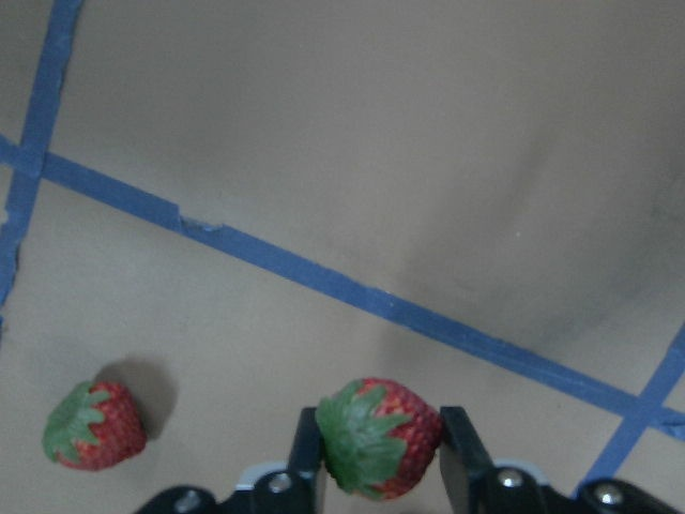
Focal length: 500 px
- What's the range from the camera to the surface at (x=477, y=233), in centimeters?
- 17.4 cm.
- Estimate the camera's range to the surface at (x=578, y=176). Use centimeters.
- 16.7 cm.
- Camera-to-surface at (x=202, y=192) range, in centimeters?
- 17.4 cm.
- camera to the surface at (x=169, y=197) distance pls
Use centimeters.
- 17.5 cm.
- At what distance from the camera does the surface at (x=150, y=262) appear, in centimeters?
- 18.2 cm.
